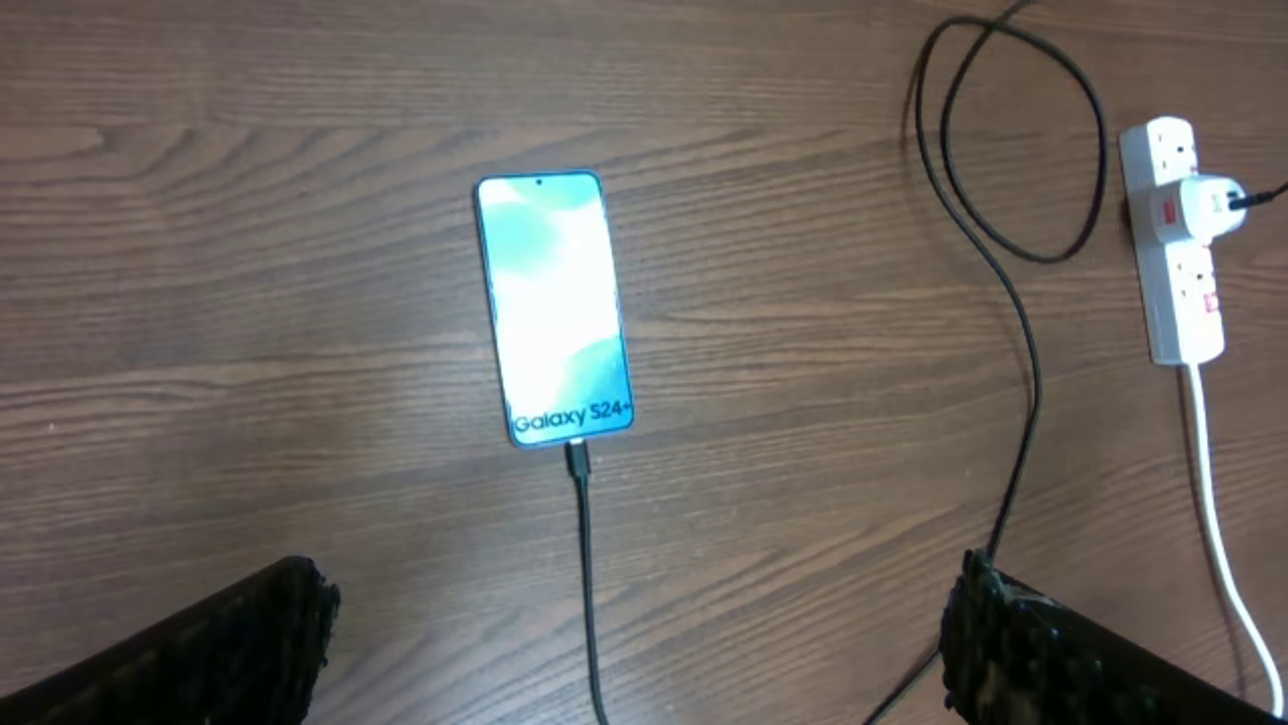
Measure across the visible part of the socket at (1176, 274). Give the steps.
Physical span ≈ 20.4 cm
Edges: (1153, 118), (1190, 361)
Span in the image = √((1190 - 1153)² + (361 - 118)²) = 246 px
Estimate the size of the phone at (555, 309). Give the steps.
Physical span ≈ 15.6 cm
Edges: (536, 174), (573, 437)
Span in the image = √((573 - 536)² + (437 - 174)²) = 266 px
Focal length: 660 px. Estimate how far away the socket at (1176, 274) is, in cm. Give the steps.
Depth = focal length × physical span / span in the image = 660 × 20.4 / 246 = 54.7 cm
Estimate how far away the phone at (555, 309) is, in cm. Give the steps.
Depth = focal length × physical span / span in the image = 660 × 15.6 / 266 = 38.7 cm
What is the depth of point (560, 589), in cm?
38.8
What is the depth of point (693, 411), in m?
0.420
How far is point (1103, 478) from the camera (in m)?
0.536
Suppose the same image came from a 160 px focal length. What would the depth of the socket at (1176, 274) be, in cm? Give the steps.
Depth = focal length × physical span / span in the image = 160 × 20.4 / 246 = 13.3 cm
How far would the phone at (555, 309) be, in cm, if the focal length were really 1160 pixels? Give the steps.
Depth = focal length × physical span / span in the image = 1160 × 15.6 / 266 = 68.0 cm
